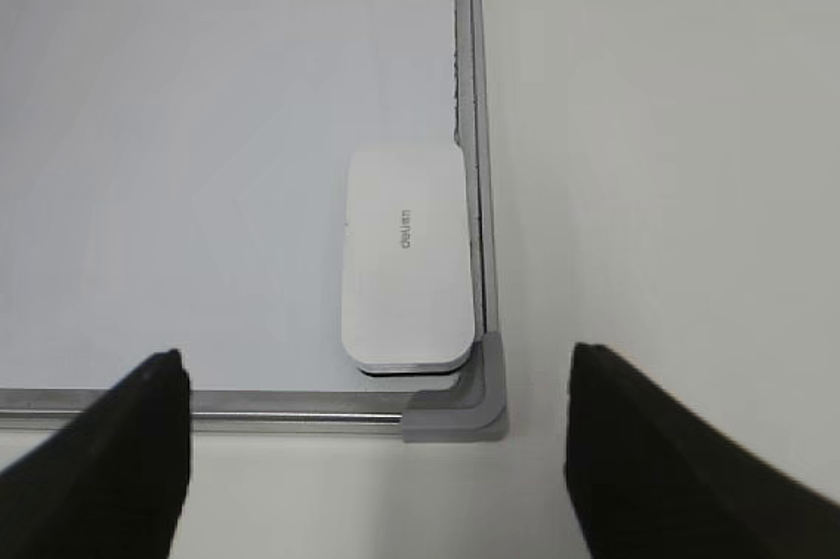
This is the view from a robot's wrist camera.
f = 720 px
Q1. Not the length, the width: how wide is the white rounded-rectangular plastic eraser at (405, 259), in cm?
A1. 6.2 centimetres.

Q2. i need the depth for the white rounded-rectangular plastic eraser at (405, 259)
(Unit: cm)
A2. 35.6 centimetres.

